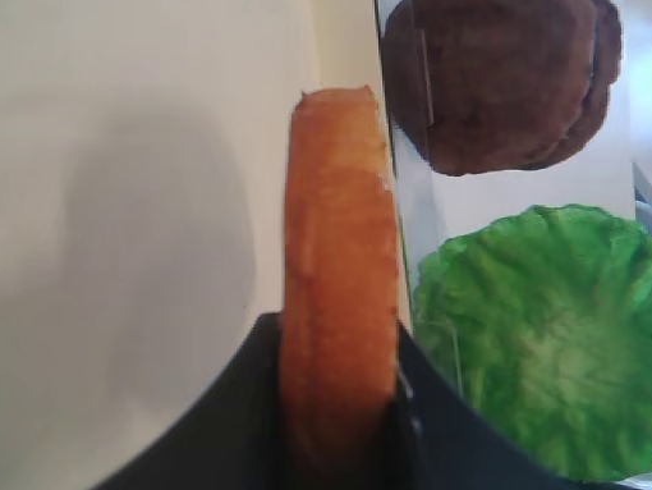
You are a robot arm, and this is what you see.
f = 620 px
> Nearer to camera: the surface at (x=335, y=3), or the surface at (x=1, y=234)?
the surface at (x=1, y=234)
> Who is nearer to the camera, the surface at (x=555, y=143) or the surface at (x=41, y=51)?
the surface at (x=41, y=51)
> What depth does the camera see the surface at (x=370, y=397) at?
approx. 8.3 cm
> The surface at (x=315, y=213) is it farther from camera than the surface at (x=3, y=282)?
no
